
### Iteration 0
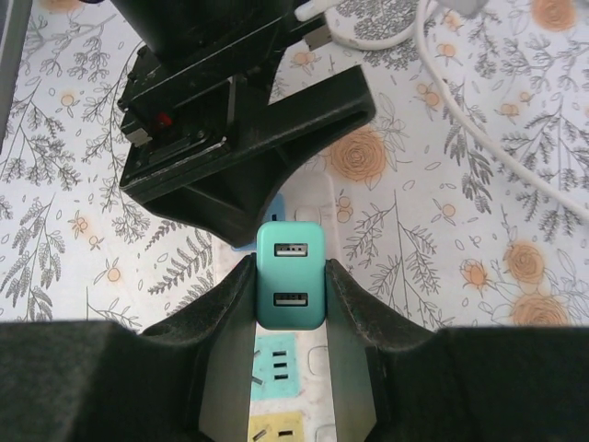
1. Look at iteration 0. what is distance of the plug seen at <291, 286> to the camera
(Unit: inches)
5.2 inches.
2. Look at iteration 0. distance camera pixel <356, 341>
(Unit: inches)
2.7 inches.

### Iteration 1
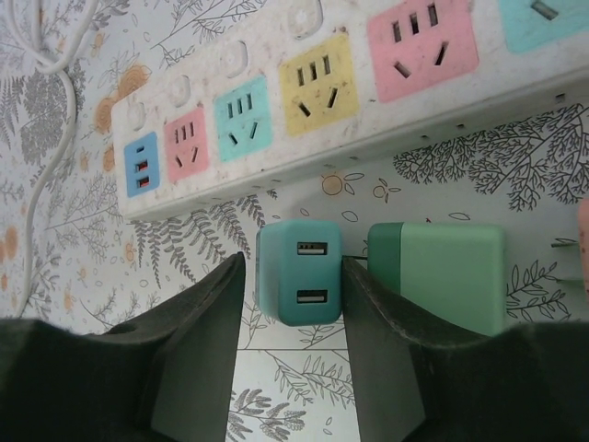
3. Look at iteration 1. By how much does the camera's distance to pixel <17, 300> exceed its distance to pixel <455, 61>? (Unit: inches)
11.6 inches.
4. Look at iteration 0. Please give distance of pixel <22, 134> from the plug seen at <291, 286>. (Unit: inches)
9.8 inches.
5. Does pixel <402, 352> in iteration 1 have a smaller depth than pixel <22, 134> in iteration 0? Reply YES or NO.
YES.
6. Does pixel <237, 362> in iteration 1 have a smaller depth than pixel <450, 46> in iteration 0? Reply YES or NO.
YES.
